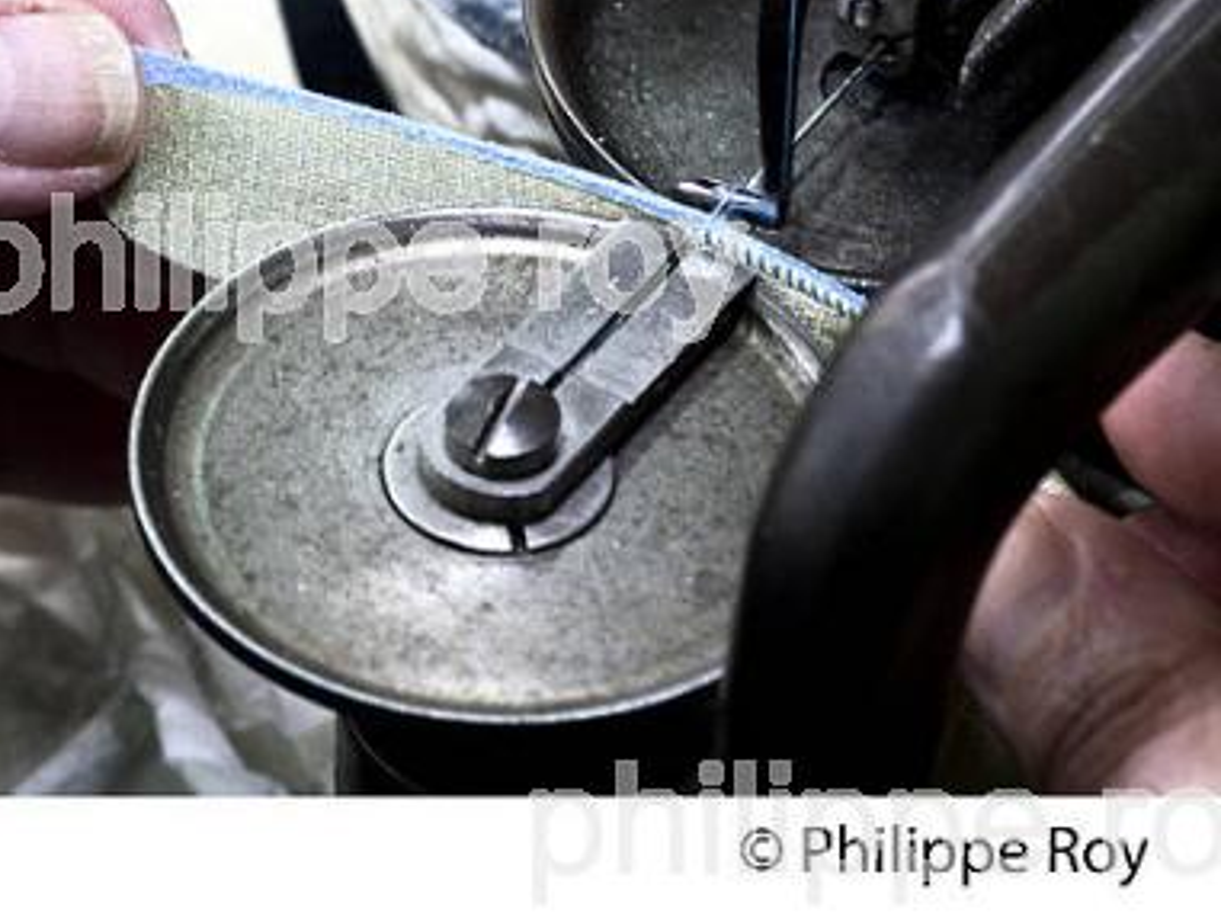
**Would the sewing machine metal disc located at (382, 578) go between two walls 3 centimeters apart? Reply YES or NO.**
NO

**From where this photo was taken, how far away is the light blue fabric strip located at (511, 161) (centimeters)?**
40.1 centimeters.

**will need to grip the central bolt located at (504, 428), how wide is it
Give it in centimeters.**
roughly 1.1 centimeters

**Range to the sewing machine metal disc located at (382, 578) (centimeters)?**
Roughly 35.2 centimeters.

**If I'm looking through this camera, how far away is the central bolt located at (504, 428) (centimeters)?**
Its depth is about 35.3 centimeters.

